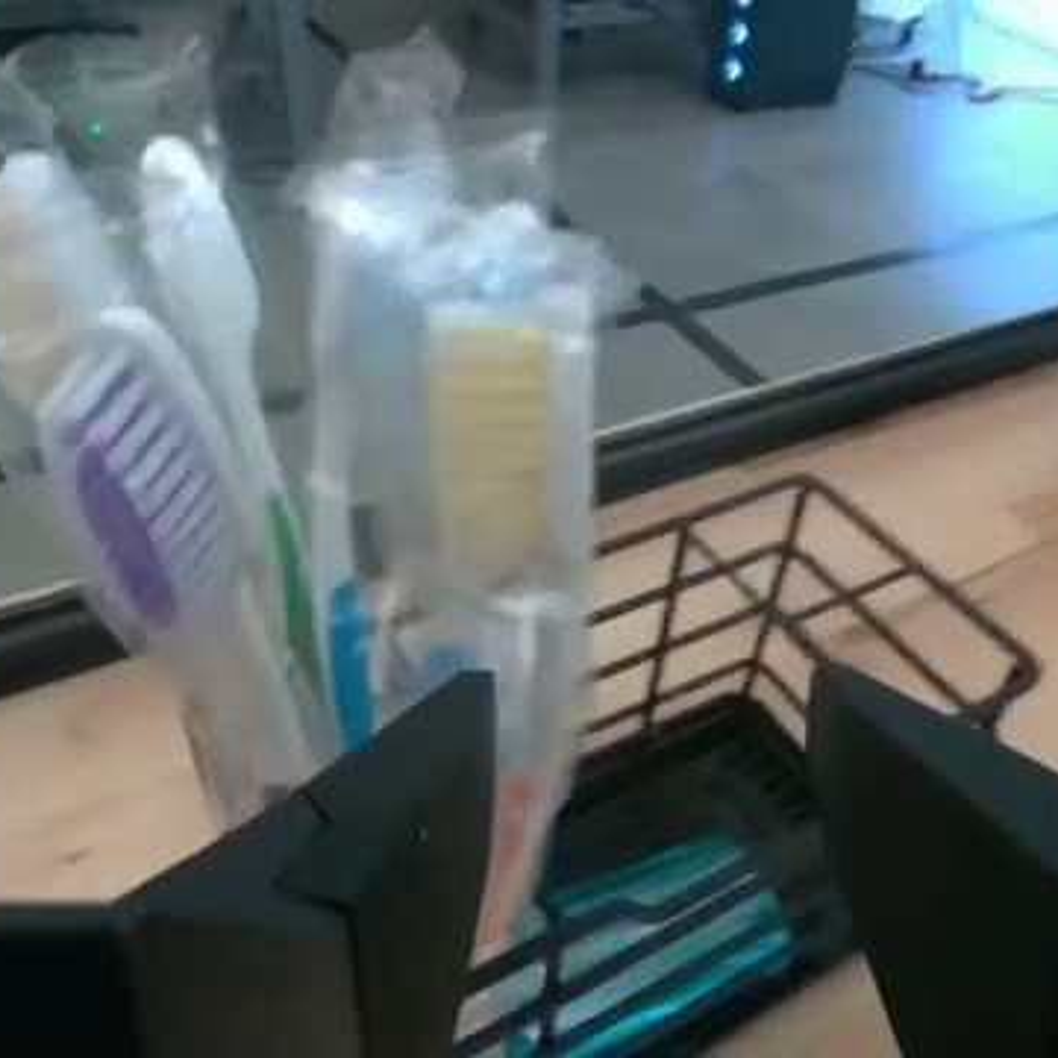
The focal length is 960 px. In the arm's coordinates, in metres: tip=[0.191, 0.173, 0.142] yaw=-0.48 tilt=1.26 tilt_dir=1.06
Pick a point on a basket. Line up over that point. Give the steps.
Basket: at (677, 853)
Going straight down, the gripper lands at: (602, 1010)
Offset right in the picture ≈ 0.026 m
Offset up in the picture ≈ 0.071 m
Picture right, in the arm's axes = (cos(yaw), sin(yaw)) = (cos(-0.48), sin(-0.48)) = (0.887, -0.462)
Picture up, in the arm's axes = (-sin(yaw), cos(yaw)) = (0.462, 0.887)
Move = offset right × picture right + offset up × picture up = 0.026 × (0.887, -0.462) + 0.071 × (0.462, 0.887) = (0.056, 0.051) m
Target = tip + move = (0.191, 0.173) + (0.056, 0.051) = (0.247, 0.224) m
Distance to move = √(0.056² + 0.051²) = 0.076 m
Lined up before the move (within 0.02 m)? 0.076 ≥ 0.02, so no
